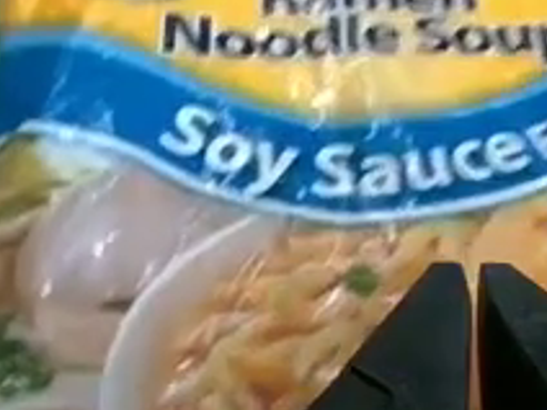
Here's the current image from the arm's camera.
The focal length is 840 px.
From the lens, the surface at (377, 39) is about 13.7 centimeters away.
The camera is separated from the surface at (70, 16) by 13.9 centimeters.
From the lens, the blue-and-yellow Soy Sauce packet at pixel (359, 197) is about 12.3 centimeters away.
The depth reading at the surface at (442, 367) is 7.5 centimeters.
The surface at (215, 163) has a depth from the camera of 12.6 centimeters.
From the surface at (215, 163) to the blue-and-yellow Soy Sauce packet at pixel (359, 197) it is 2.2 centimeters.
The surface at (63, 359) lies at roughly 11.2 centimeters from the camera.
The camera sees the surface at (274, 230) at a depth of 12.1 centimeters.
